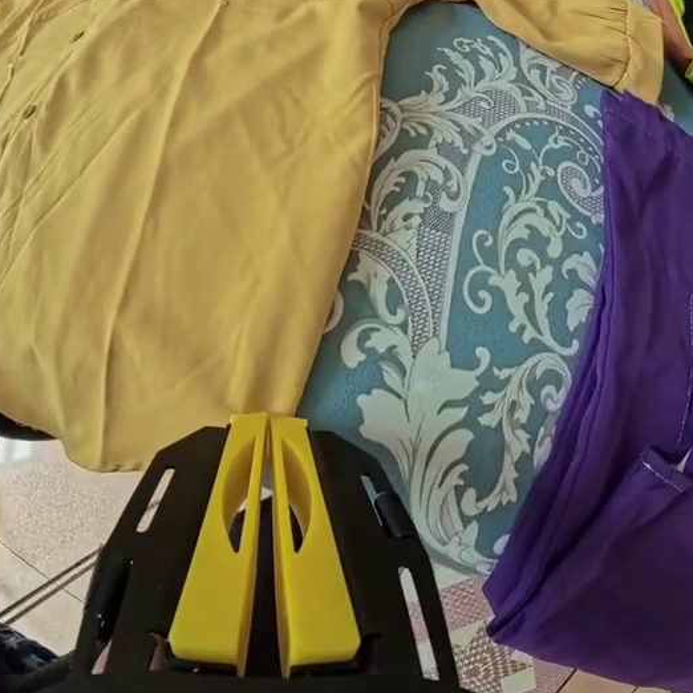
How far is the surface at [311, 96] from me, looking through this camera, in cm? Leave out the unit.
22.8
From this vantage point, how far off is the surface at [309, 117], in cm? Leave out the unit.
22.7
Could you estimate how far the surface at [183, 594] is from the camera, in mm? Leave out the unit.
53
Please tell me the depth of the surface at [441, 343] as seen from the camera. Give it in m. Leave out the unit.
0.208
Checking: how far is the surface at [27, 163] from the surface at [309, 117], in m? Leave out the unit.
0.244
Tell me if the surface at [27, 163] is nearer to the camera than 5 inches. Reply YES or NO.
NO
